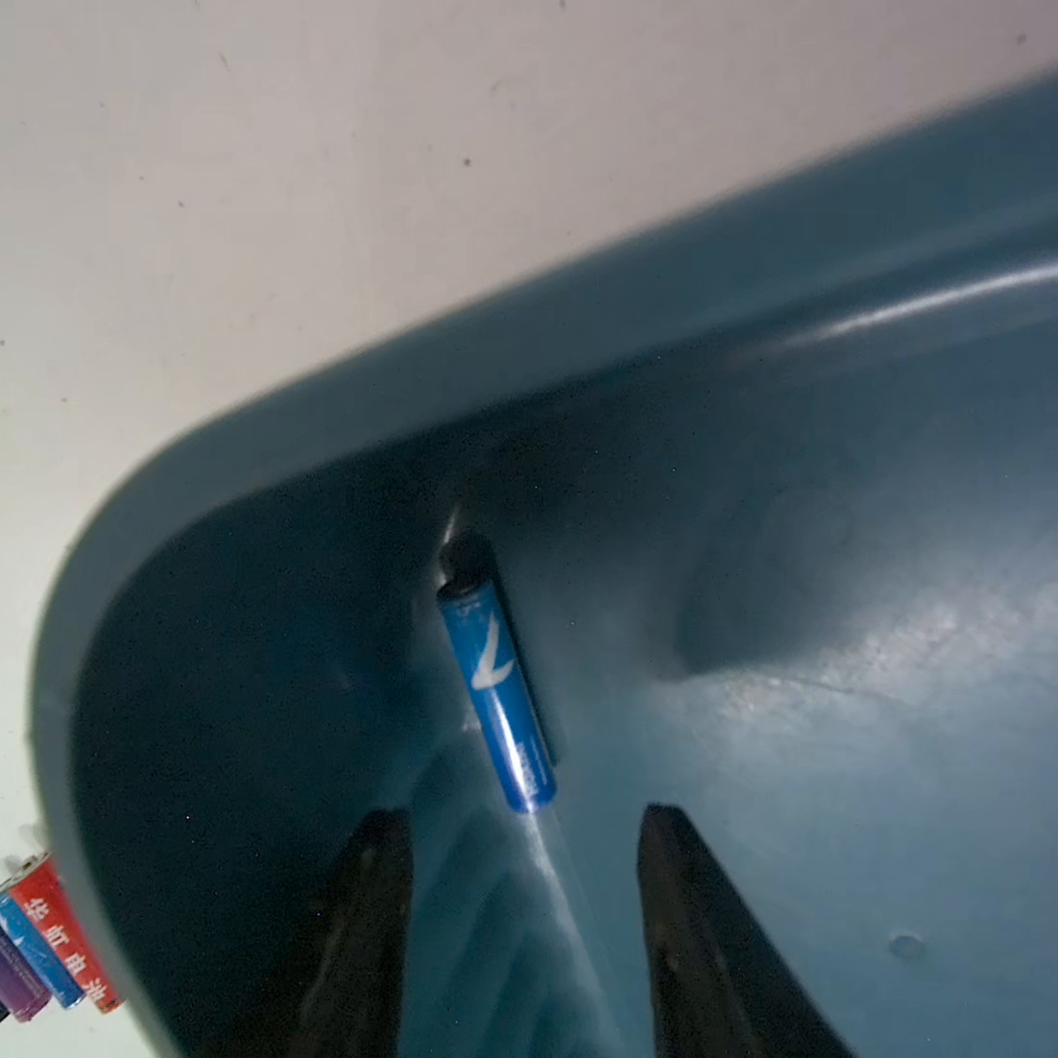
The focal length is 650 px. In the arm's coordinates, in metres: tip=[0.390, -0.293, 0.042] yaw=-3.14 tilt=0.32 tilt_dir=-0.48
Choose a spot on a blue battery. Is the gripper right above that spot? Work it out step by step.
Blue battery: pixel (465, 599)
Spot straight below the gripper: (575, 711)
Error right in the picture ≈ -0.018 m
Error up in the picture ≈ 0.023 m
Picture right, in the arm's axes = (cos(yaw), sin(yaw)) = (cos(-3.14), sin(-3.14)) = (-1.000, -0.002)
Picture up, in the arm's axes = (-sin(yaw), cos(yaw)) = (0.002, -1.000)
Move = error right × picture right + error up × picture up = -0.018 × (-1.000, -0.002) + 0.023 × (0.002, -1.000) = (0.018, -0.023) m
Target = tip + move = (0.390, -0.293) + (0.018, -0.023) = (0.408, -0.316) m
Length of the move = √(0.018² + (-0.023)²) = 0.029 m
Lined up (within 0.02 m)? 0.029 ≥ 0.02, so no
